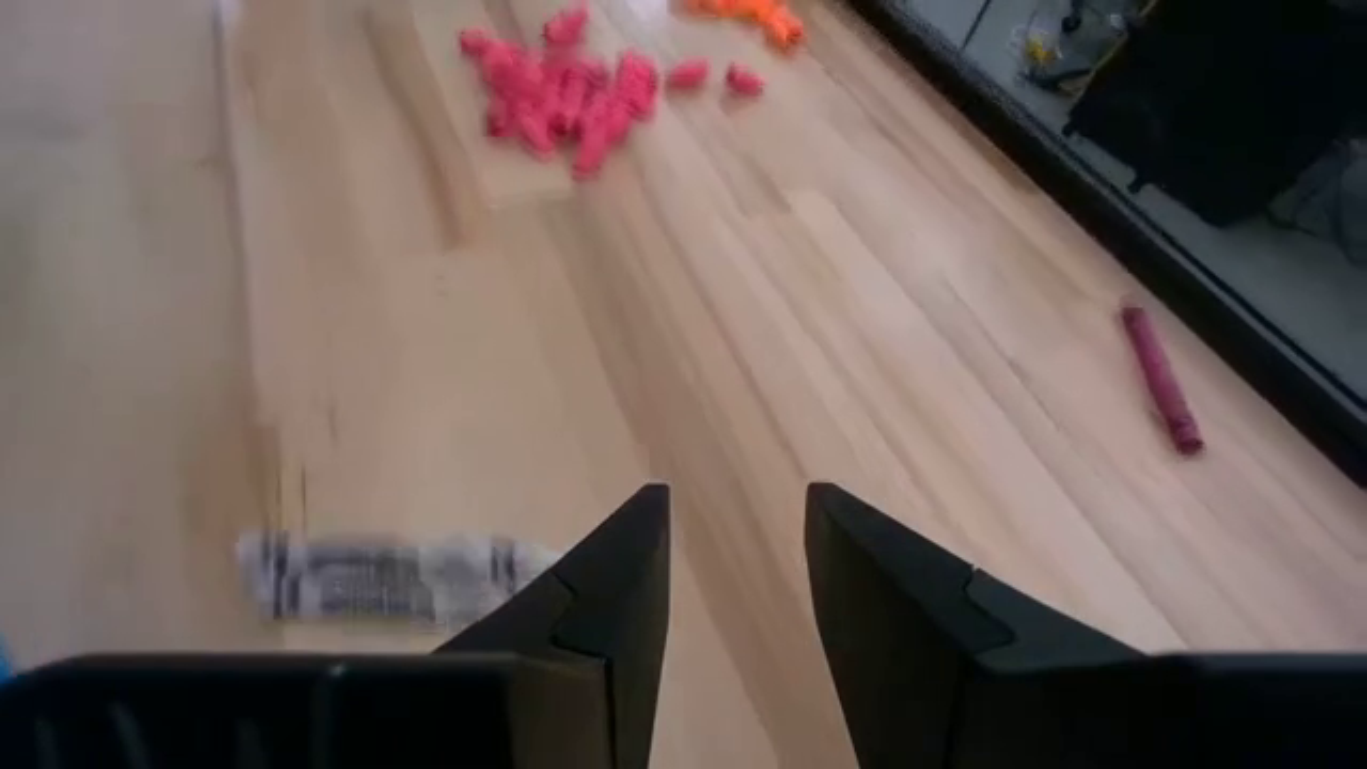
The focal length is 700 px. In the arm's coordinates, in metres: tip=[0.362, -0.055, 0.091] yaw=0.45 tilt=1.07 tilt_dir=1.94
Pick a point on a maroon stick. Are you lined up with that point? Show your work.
Maroon stick: at (1165, 391)
Spot straight below the gripper: (662, 697)
Error right in the image: about 0.209 m
Error up in the image: about 0.130 m
Image right, in the arm's axes = (cos(yaw), sin(yaw)) = (cos(0.45), sin(0.45)) = (0.900, 0.435)
Image up, in the arm's axes = (-sin(yaw), cos(yaw)) = (-0.435, 0.900)
Move = error right * image right + error up * image up = 0.209 * (0.900, 0.435) + 0.130 * (-0.435, 0.900) = (0.132, 0.208) m
Target = tip + move = (0.362, -0.055) + (0.132, 0.208) = (0.494, 0.153) m
Length of the move = sqrt(0.132^2 + 0.208^2) = 0.246 m
Lined up (within 0.02 m)? 0.246 >= 0.02, so no
